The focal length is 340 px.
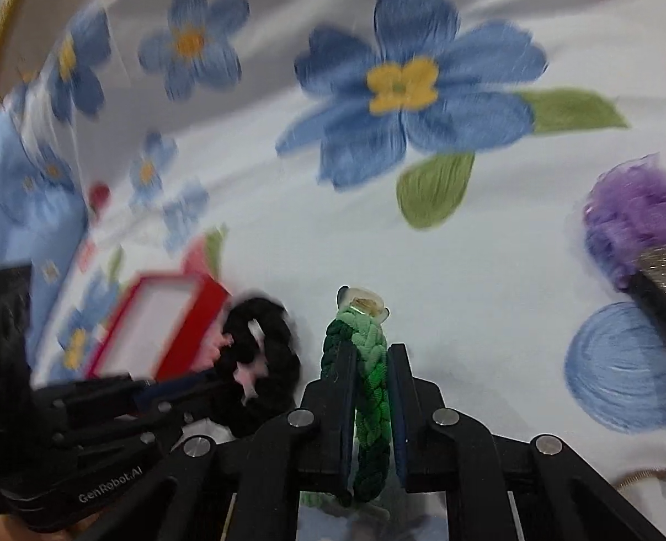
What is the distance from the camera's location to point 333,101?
0.340 m

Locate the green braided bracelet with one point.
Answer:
(369, 383)

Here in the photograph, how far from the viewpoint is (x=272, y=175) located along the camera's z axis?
0.330 metres

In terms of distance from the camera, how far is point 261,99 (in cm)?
39.2

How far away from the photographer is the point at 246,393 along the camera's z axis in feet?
0.599

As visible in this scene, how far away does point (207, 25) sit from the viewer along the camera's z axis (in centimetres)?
33.6

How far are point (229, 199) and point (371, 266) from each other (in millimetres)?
214

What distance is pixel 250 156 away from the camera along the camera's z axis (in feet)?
1.230

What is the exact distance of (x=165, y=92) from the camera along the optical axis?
16.03 inches

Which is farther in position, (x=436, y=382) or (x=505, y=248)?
(x=505, y=248)

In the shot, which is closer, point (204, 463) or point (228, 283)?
point (204, 463)

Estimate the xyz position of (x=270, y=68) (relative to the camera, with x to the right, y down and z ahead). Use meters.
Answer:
(-0.083, -0.248, 0.362)

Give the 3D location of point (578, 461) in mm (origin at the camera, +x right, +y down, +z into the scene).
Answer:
(54, 44, 53)

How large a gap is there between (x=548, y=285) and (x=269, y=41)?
39.5 centimetres

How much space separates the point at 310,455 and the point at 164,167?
51.6cm

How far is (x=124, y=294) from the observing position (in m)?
0.404

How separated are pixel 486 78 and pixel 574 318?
235 millimetres

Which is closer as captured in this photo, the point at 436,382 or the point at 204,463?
the point at 204,463
